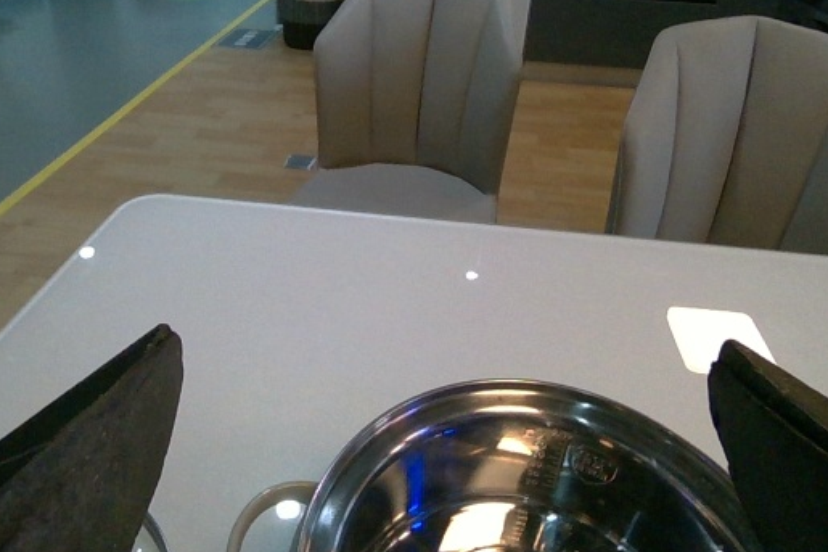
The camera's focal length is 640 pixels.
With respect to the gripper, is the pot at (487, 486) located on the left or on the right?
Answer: Relative to the gripper, the pot at (487, 486) is on the right.
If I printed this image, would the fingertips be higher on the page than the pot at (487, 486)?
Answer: Yes.
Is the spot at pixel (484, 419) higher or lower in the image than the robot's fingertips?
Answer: In the image, the spot at pixel (484, 419) appears lower than the robot's fingertips.
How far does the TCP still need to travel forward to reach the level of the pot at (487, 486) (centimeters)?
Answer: Moving straight along its axis, the tool tip reaches the level of the pot at (487, 486) after 17 cm.
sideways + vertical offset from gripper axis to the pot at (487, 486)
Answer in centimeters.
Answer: The alignment correction needed for the pot at (487, 486) in the gripper's own frame is 5 cm to the right and 26 cm down.
